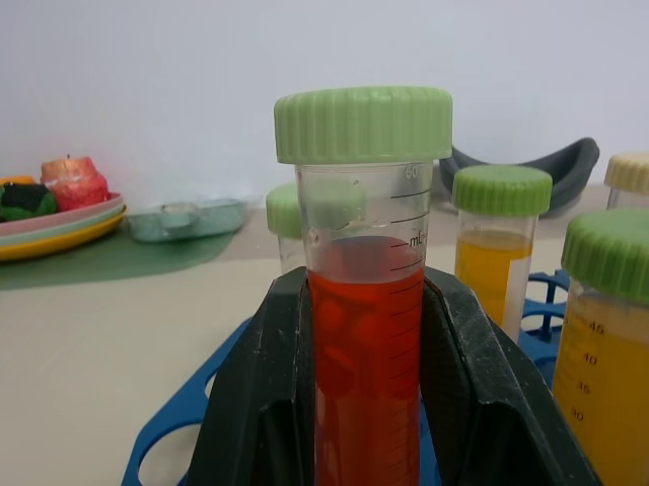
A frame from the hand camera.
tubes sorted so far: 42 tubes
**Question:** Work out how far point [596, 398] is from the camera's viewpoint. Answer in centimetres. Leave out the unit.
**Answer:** 11.5

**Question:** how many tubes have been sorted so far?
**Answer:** 42 tubes

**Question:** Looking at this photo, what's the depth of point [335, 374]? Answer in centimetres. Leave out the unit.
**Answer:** 8.4

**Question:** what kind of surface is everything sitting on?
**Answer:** a pale, cream-colored tabletop

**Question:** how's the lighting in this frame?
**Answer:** Soft and fairly even, with no harsh glare washing out the view.

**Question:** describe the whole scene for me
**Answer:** A black gripper is around a clear, green-capped container of red liquid, with a blue rack beneath. More capped containers, at least two with orange-yellow liquid, are on the right. Stacked colored plates holding food-like items and a translucent greenish tray sit at the back left against a plain wall.

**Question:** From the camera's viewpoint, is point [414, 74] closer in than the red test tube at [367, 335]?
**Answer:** No

